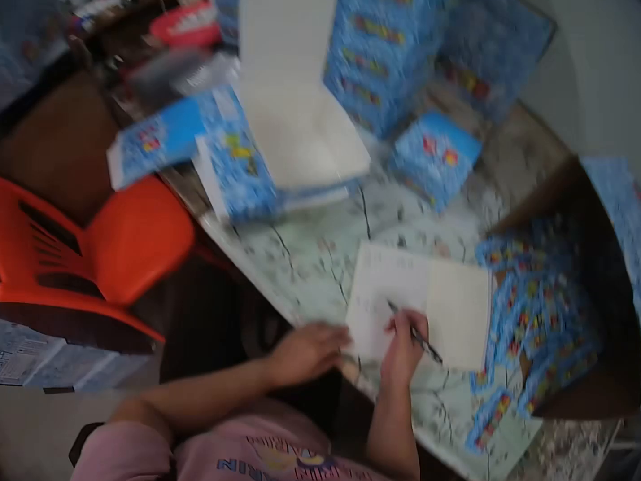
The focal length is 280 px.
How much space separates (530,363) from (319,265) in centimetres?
52.3

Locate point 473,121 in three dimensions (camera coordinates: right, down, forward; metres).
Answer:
(0.476, -0.365, 0.699)

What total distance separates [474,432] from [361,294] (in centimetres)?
38.5

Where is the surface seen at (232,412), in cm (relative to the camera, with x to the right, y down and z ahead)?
(-11.6, 23.7, 31.1)

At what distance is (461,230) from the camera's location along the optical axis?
551 mm

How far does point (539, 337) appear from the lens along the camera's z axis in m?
0.443

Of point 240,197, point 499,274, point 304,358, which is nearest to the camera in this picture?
point 304,358

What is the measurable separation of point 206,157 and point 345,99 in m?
0.344

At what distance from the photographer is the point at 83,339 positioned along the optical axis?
0.528m

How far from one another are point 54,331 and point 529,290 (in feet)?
3.915

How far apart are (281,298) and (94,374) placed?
824 mm

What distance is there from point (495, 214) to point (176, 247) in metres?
0.815

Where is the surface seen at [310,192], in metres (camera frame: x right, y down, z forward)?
(-0.014, -0.073, 0.414)

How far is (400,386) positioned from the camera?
354 mm

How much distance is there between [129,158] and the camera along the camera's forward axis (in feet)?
1.551

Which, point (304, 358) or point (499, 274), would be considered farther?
point (499, 274)

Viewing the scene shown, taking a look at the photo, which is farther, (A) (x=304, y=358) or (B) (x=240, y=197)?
(B) (x=240, y=197)

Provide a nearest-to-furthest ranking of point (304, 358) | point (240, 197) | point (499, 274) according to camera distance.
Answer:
1. point (304, 358)
2. point (240, 197)
3. point (499, 274)

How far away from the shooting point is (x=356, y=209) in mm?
540

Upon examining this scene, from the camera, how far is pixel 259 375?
1.132ft

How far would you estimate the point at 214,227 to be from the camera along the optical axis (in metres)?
0.491

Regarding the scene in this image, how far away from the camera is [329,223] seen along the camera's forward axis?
0.524m
